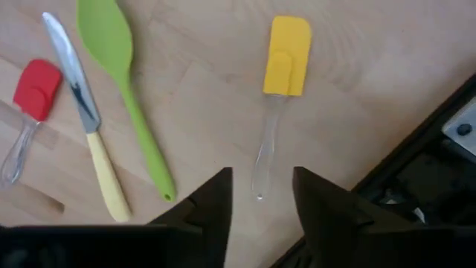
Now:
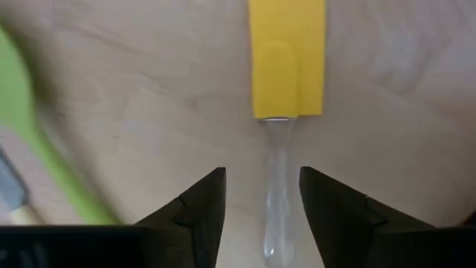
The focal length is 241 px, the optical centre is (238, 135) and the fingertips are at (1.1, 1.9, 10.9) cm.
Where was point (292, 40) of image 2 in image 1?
[291, 53]
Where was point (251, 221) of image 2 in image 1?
[249, 159]
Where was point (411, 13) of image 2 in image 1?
[354, 48]
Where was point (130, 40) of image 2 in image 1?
[197, 35]
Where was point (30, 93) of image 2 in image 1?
[129, 57]
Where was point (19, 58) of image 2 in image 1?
[129, 34]
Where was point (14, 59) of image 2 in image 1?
[128, 34]
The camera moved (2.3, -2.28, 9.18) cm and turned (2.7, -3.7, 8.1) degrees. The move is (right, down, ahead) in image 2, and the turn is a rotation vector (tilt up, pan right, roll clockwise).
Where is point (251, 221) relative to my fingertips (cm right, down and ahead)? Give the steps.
In image 1: (249, 159)
Lens distortion: small
With the camera's turn undone = (249, 159) rotated by (-2.7, 3.7, -8.1) degrees = (269, 168)
Parallax in y = 168 - 221 = -53 px
Pixels from centre = 168 - 135 = 33 px
Depth = (focal length * move down - pixels from centre * move ahead) / parallax = (241 * (-2.28) - 33 * 9.18) / (-53) = (-549.48 - 302.94) / (-53) = -852.42 / (-53) = 16.1 cm
Right of the camera = (x - centre x) * depth / focal length = (251 - 238) * 16.1 / 241 = 0.9 cm
Down from the camera = (y - centre y) * depth / focal length = (221 - 135) * 16.1 / 241 = 5.7 cm
Offset = (right, down, depth) - fingertips = (0.9, 5.7, 16.1) - (1.1, 1.9, 10.9) = (-0.2, 3.8, 5.2) cm
Between the fingers? no
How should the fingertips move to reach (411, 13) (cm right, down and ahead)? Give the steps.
In image 1: (354, 48)
Lens distortion: small
With the camera's turn undone = (354, 48) rotated by (-2.7, 3.7, -8.1) degrees = (358, 41)
Parallax in x = 358 - 411 = -53 px
Pixels from centre = 358 - 238 = 120 px
Depth = (focal length * move right - pixels from centre * move ahead) / parallax = (241 * 2.3 - 120 * 9.18) / (-53) = (554.3 - 1101.6) / (-53) = -547.3 / (-53) = 10.3 cm
Right of the camera = (x - centre x) * depth / focal length = (411 - 238) * 10.3 / 241 = 7.4 cm
Down from the camera = (y - centre y) * depth / focal length = (13 - 135) * 10.3 / 241 = -5.2 cm
Offset = (right, down, depth) - fingertips = (7.4, -5.2, 10.3) - (1.1, 1.9, 10.9) = (6.3, -7.1, -0.6) cm
Between the fingers? no
